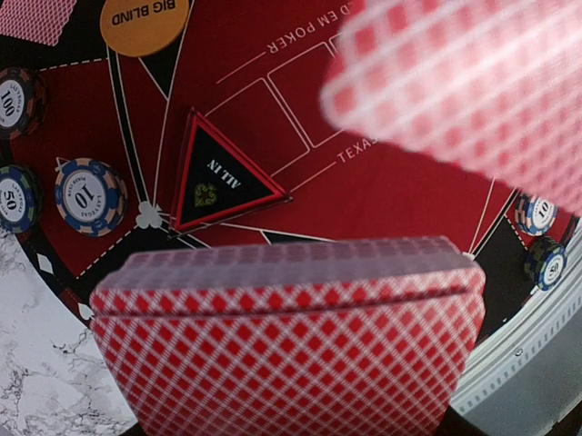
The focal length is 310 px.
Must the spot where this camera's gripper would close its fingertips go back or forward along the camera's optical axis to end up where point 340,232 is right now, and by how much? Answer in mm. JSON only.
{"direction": "forward", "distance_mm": 80}

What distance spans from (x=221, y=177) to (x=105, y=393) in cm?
21.0

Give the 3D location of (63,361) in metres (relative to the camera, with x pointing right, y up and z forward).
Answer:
(-0.188, -0.111, 0.181)

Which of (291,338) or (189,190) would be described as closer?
(291,338)

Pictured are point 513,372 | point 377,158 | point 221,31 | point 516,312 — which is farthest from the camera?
point 513,372

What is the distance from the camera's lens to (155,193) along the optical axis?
0.497 ft

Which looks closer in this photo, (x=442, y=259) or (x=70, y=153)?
(x=442, y=259)

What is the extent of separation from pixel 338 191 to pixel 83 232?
0.466 feet

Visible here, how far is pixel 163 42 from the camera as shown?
12.4cm

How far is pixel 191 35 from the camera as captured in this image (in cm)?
12.8

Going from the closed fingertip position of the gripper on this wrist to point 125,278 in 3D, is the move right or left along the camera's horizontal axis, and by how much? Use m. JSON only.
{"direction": "left", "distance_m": 0.027}

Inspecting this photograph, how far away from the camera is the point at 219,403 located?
0.04 m

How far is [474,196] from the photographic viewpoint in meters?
0.18

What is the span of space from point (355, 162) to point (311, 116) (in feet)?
0.11

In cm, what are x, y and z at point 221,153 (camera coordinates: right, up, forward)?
(-3.7, 3.5, 14.6)

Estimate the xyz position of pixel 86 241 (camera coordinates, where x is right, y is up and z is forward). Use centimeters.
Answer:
(-12.5, -1.0, 15.3)

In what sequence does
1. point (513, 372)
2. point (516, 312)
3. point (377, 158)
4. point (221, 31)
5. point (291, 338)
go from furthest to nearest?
point (513, 372) → point (516, 312) → point (377, 158) → point (221, 31) → point (291, 338)

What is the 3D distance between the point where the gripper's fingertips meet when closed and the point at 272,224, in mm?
91

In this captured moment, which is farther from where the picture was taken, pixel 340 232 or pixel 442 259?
pixel 340 232

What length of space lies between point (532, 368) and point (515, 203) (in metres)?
0.25

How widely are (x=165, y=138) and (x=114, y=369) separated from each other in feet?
0.42

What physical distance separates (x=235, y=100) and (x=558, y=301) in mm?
358

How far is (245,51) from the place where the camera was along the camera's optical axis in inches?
5.31

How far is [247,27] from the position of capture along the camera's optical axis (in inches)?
5.15

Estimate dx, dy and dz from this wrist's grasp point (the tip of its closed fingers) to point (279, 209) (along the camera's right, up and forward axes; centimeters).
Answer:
(-1.0, 6.1, 7.1)

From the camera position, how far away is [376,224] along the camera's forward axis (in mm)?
175

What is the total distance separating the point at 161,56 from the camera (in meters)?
0.13
